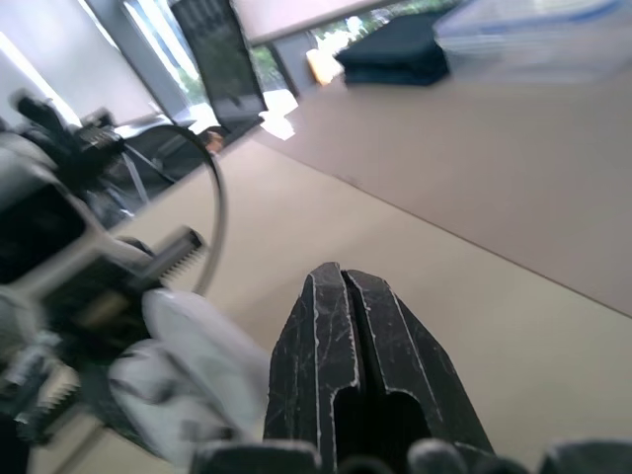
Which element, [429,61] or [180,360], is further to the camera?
[429,61]

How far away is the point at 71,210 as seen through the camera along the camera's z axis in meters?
0.15

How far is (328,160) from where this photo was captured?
0.51 m

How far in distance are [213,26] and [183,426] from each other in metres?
1.51

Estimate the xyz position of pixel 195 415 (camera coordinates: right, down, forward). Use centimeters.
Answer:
(-3.4, 4.9, 10.6)

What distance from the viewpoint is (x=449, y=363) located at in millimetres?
65

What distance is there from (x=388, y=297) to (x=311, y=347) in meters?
0.02

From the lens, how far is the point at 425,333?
0.227ft

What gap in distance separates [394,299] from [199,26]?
5.299ft

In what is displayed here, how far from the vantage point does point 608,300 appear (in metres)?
0.22

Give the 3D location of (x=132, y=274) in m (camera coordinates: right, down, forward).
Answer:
(-0.082, 0.016, 0.171)

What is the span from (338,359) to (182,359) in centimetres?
6.8

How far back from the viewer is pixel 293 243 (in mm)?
402

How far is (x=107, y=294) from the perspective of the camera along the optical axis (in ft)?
0.54

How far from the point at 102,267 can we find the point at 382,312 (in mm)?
138

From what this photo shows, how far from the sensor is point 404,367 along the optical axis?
0.201 ft

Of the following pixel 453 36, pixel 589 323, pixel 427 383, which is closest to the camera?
pixel 427 383

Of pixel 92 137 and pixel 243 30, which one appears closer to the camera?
pixel 92 137

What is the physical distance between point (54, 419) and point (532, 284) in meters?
0.27

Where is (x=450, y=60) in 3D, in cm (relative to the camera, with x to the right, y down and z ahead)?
(17.3, -23.1, 49.8)

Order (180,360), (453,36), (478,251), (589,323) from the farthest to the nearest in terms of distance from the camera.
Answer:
(453,36) → (478,251) → (589,323) → (180,360)

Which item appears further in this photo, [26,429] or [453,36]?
[453,36]

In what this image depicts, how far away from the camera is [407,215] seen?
358 mm
